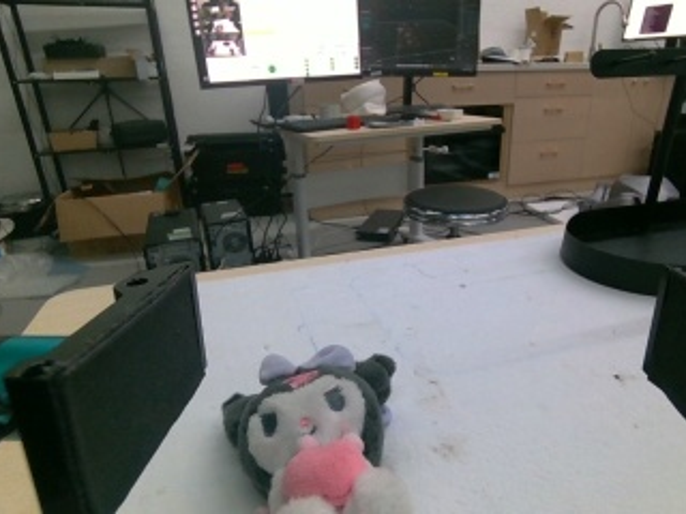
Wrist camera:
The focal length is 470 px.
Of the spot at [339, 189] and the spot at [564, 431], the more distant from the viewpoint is the spot at [339, 189].
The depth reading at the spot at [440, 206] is 1.31 meters.
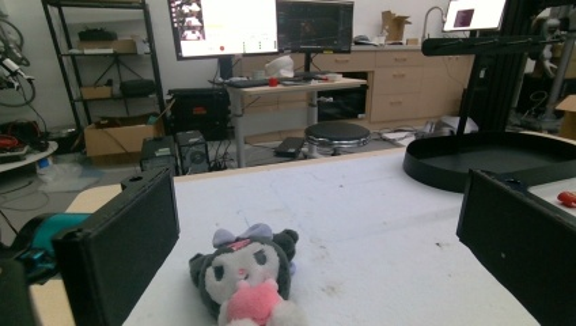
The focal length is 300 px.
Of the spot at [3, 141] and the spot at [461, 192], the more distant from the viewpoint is the spot at [3, 141].
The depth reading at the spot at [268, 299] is 0.16 meters.
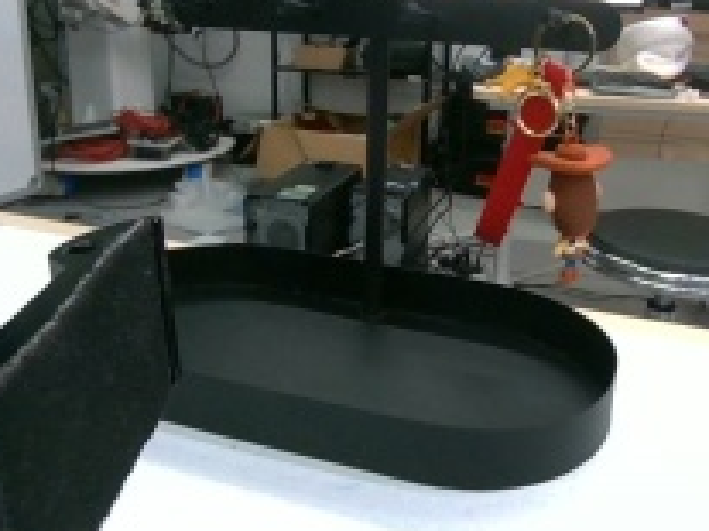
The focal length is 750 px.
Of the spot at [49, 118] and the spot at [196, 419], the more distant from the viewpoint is the spot at [49, 118].
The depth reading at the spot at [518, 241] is 2.52 meters.
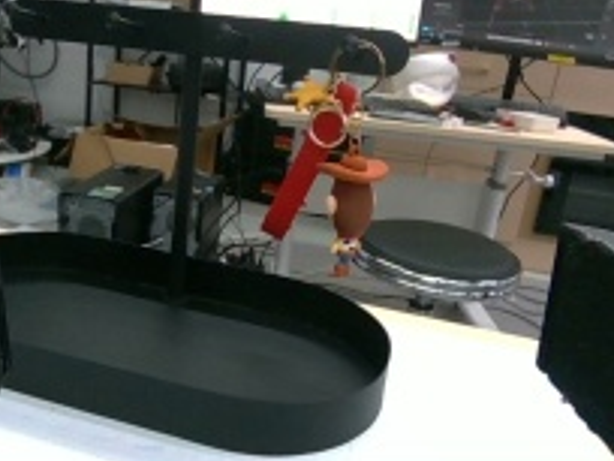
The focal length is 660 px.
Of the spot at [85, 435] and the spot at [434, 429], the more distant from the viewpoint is the spot at [434, 429].
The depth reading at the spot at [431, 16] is 1.83 meters.
